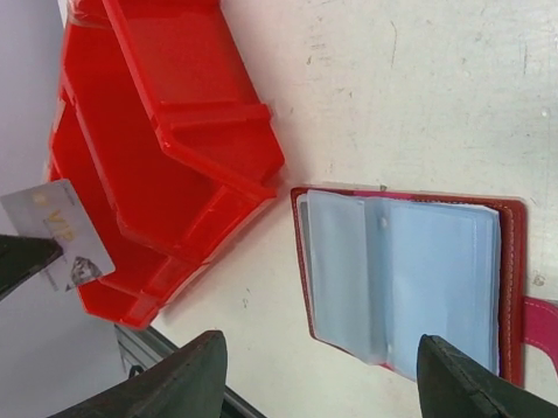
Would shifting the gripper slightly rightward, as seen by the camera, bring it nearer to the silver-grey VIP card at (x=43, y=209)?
No.
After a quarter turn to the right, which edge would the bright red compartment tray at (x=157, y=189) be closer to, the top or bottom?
Top.
